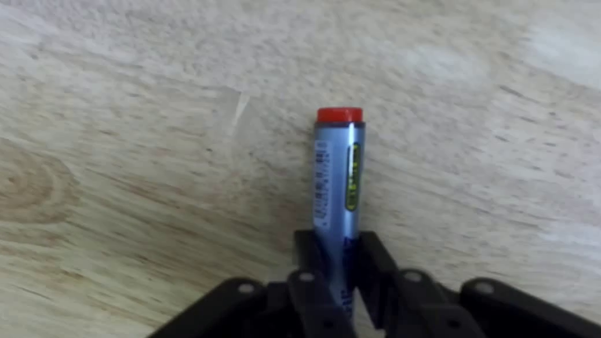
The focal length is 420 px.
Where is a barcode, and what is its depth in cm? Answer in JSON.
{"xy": [321, 173], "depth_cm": 15.8}
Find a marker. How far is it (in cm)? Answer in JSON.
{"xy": [340, 125], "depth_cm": 15.2}
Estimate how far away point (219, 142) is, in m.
0.178
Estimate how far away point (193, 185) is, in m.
0.181
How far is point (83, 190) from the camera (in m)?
0.181
